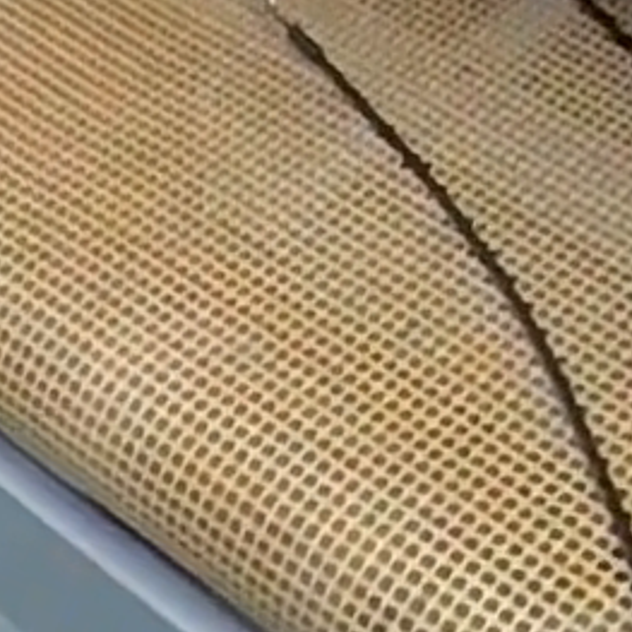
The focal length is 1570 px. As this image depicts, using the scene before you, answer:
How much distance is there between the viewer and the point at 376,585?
390 mm

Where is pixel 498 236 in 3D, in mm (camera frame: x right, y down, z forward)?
(55, -23, 472)

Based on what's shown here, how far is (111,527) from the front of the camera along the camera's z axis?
46.8 centimetres

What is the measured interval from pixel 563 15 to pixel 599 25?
0.044ft

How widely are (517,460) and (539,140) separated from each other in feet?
0.425

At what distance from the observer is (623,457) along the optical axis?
409 mm

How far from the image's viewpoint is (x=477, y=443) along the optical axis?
41.7 cm

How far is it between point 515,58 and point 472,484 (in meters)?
0.179

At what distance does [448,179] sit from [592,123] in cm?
5.2

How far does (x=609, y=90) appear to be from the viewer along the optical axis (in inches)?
20.21

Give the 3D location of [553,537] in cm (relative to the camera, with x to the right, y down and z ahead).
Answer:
(6.0, 5.6, 39.2)

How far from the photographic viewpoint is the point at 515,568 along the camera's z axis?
387 millimetres

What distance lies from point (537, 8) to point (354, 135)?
8.6cm

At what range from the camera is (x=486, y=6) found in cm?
54.6

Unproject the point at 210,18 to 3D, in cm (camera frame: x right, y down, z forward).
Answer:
(-3.5, -10.0, 54.7)

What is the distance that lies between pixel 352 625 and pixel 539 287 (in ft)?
0.395

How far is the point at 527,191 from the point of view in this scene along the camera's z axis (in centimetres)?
48.6

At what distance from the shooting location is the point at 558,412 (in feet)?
1.382
